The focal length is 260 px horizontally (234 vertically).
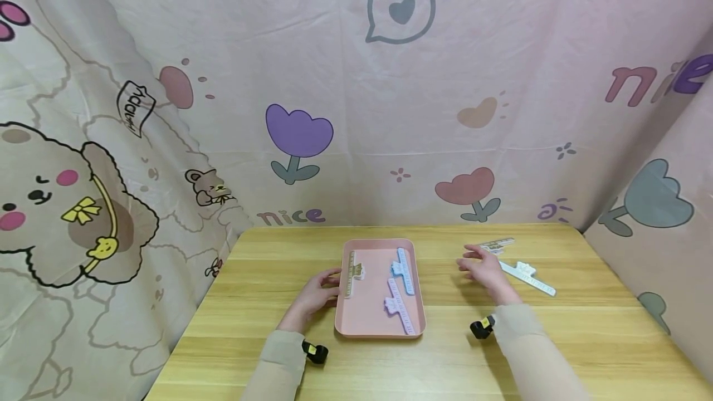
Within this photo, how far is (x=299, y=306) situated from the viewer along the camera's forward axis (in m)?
0.494

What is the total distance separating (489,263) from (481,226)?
0.262 metres

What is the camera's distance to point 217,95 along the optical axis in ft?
1.614

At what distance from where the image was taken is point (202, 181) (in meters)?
0.628

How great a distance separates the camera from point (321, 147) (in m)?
0.584

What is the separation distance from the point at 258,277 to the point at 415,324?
40.7 cm

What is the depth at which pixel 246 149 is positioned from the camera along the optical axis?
1.927 ft

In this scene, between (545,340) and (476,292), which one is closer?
(545,340)

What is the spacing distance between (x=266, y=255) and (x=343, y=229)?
0.756ft

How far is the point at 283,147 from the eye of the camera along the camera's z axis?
58.6cm

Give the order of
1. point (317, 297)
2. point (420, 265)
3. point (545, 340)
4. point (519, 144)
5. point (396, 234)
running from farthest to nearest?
point (396, 234), point (420, 265), point (519, 144), point (317, 297), point (545, 340)

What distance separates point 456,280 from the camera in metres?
0.633

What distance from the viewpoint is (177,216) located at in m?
0.555

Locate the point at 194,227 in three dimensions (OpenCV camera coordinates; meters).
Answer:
(-0.390, 0.072, 0.597)

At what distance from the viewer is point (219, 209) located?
2.311 ft

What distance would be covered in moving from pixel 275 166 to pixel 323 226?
26.3cm

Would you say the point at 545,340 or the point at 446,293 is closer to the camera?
the point at 545,340

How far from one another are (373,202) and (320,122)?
284 millimetres

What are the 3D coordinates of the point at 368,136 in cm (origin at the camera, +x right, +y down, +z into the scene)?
(1.1, -15.1, 55.6)

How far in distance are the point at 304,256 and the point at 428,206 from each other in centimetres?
37.7

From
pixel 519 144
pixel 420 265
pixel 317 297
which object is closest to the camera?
pixel 317 297

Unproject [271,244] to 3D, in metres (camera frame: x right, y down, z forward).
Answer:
(-0.271, 0.147, 0.757)
